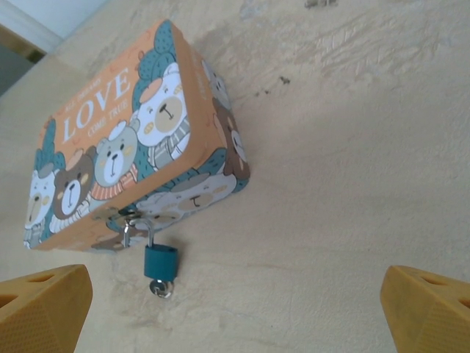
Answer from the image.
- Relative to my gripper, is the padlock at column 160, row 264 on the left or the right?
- Left.
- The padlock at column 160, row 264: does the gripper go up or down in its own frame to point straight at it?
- Down.
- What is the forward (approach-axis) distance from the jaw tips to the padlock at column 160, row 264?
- Around 9.3 centimeters.
